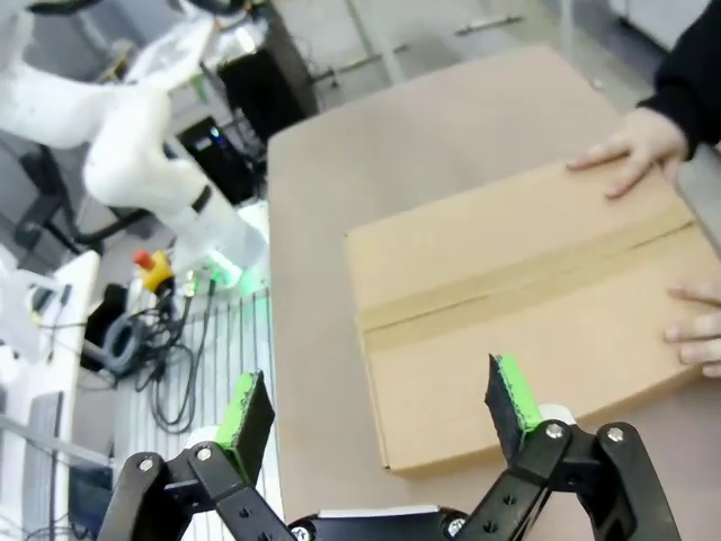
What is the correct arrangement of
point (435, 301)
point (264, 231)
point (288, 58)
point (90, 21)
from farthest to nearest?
1. point (90, 21)
2. point (288, 58)
3. point (264, 231)
4. point (435, 301)

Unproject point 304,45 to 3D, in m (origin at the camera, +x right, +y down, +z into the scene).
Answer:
(-0.406, -1.659, 2.600)

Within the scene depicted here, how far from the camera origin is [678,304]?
0.272 metres

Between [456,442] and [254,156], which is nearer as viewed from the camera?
[456,442]

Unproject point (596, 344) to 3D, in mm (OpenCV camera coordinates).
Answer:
(185, 52, 286)

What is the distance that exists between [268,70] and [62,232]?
1.808m

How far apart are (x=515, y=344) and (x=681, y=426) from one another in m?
0.217

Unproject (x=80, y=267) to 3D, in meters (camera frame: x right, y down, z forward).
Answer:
(-0.687, -0.026, 0.843)

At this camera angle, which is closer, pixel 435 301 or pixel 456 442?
pixel 456 442

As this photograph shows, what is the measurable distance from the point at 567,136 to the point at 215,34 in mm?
1653

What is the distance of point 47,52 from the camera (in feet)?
7.886

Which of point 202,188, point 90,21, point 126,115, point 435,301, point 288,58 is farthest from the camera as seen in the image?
point 90,21

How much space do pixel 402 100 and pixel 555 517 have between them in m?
0.676

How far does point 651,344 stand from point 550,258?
4.66 inches

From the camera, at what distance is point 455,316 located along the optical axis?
1.119 ft

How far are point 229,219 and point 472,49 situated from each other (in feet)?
6.365

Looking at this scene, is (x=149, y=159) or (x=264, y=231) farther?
(x=264, y=231)

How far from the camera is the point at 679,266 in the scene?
0.288m

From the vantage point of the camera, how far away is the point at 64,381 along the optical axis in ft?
2.159

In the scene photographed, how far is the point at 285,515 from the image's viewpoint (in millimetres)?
392

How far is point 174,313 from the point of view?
2.519 ft

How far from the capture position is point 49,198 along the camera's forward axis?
6.415 feet

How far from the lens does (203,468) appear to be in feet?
0.298
